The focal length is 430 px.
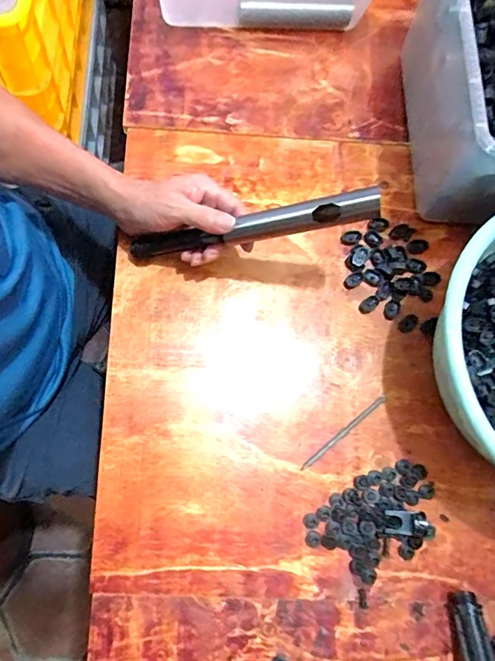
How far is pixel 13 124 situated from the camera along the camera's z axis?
0.403 metres

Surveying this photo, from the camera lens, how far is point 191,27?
0.550 meters

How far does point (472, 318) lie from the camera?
0.472m

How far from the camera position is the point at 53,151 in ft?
1.352

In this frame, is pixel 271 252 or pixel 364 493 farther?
pixel 271 252

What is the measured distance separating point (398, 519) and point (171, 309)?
1.004 feet

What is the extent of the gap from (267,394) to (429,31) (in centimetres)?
45.2

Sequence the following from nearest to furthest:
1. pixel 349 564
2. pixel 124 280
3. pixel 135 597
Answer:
pixel 135 597
pixel 349 564
pixel 124 280

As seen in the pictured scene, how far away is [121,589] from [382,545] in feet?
0.825

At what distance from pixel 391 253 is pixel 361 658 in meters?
0.406

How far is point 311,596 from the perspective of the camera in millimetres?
397

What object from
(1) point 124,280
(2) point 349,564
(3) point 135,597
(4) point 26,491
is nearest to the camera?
(3) point 135,597

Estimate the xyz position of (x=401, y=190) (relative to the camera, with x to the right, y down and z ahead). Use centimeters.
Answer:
(17.4, -16.0, 54.3)

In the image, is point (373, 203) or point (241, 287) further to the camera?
point (241, 287)

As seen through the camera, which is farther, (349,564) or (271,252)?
(271,252)

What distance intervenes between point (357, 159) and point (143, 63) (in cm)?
28.8

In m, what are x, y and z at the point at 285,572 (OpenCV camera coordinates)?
(0.034, 0.232, 0.400)

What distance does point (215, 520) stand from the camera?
401 mm

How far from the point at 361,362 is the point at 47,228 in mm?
405

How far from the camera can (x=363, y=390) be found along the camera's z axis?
46.2 centimetres

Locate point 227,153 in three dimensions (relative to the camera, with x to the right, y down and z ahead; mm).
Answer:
(-29, -203, 517)

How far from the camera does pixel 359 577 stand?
0.408m

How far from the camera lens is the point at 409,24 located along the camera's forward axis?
601 mm
